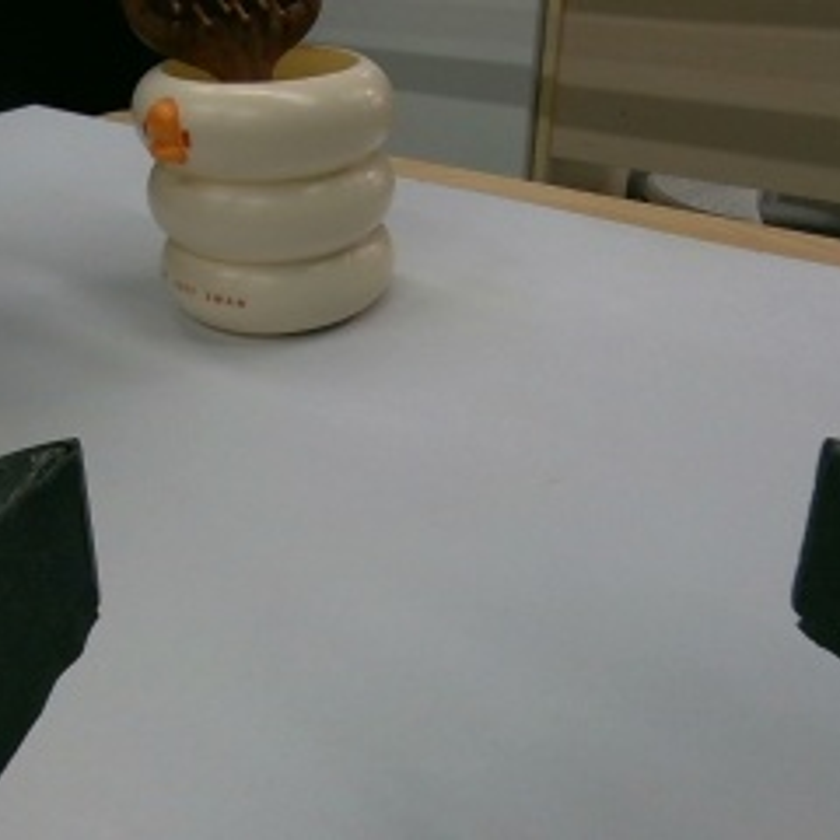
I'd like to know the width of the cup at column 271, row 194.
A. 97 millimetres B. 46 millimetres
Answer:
A
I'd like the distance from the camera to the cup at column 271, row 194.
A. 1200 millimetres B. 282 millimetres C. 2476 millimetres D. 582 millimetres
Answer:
B
